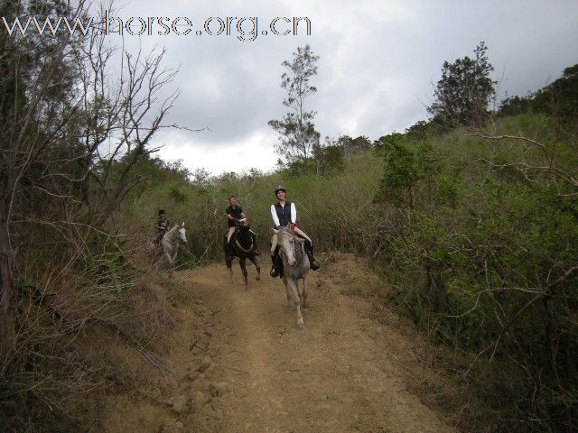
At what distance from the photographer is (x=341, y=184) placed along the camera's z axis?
48.1ft

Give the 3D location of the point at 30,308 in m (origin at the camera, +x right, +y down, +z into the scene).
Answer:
(-2.87, 1.02, 4.63)

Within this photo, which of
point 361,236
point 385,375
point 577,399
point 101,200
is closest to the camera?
point 577,399

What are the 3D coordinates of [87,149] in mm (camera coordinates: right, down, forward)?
(-3439, -1146, 7121)

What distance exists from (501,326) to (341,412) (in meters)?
2.46

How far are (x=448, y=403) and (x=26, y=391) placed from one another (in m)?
5.46

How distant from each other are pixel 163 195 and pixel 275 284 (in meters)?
11.6

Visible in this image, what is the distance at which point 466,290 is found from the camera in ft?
17.6

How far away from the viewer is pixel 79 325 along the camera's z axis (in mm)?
5637

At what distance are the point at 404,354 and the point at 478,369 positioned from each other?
1.18 meters

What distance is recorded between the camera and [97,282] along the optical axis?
20.5 ft

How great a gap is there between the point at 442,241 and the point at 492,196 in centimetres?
123

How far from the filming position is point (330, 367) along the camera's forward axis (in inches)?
263

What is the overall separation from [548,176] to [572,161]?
328 millimetres

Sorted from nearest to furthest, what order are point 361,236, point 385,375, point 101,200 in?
point 385,375 → point 101,200 → point 361,236

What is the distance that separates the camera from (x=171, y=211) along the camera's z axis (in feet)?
63.3

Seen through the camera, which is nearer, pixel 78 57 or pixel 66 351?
pixel 66 351

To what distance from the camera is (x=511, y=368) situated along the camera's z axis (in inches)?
249

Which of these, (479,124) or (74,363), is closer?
(74,363)

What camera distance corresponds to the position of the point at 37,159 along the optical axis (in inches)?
208

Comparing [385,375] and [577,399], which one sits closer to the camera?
[577,399]

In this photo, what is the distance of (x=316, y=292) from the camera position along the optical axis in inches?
393

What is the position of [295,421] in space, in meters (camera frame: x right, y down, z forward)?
(0.09, 2.73, 5.55)
